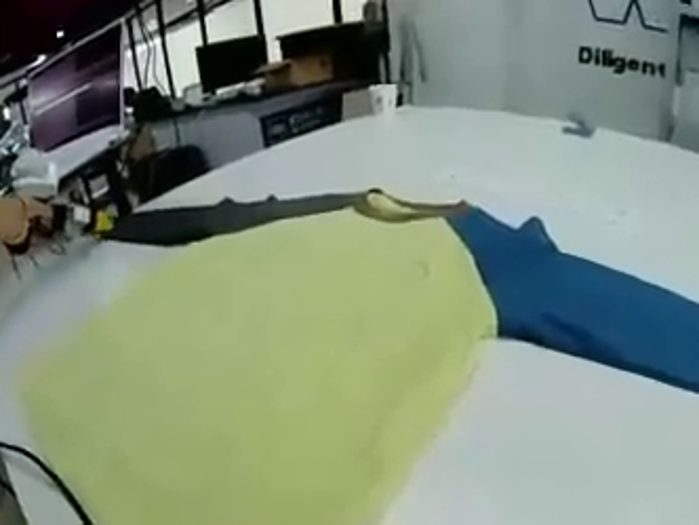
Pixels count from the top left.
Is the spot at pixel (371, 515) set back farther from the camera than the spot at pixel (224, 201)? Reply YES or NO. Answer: NO.
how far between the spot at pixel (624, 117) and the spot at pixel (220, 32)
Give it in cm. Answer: 418.3 centimetres.
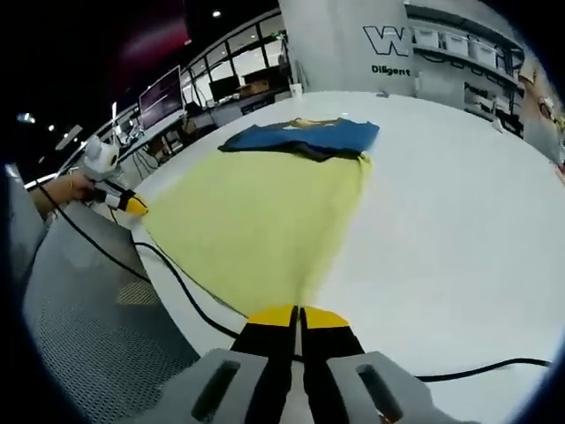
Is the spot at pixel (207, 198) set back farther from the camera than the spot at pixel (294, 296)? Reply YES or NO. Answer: YES.
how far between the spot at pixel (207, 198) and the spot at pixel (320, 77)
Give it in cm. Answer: 271.7 centimetres.
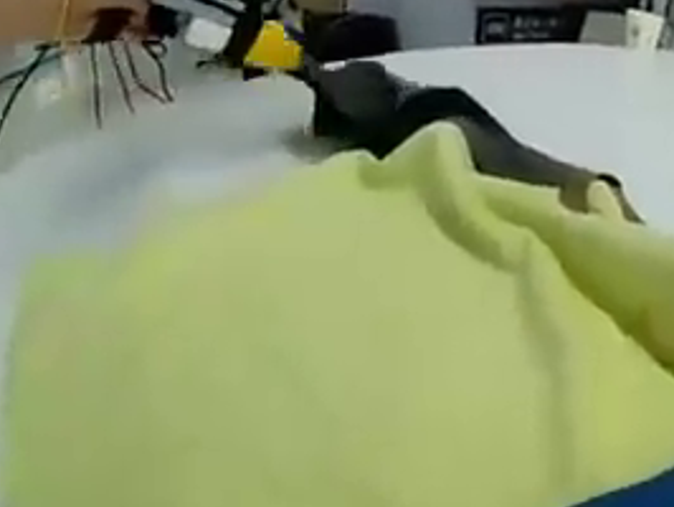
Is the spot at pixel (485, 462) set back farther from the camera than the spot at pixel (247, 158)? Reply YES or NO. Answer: NO.
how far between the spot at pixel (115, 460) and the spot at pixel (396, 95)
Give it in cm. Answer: 32.6 centimetres.
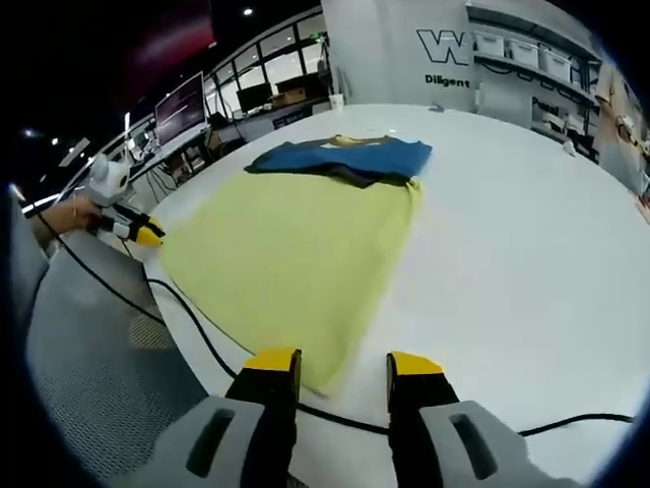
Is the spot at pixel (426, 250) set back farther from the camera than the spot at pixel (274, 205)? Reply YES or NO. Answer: NO.
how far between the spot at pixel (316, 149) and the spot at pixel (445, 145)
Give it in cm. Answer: 26.6 centimetres.
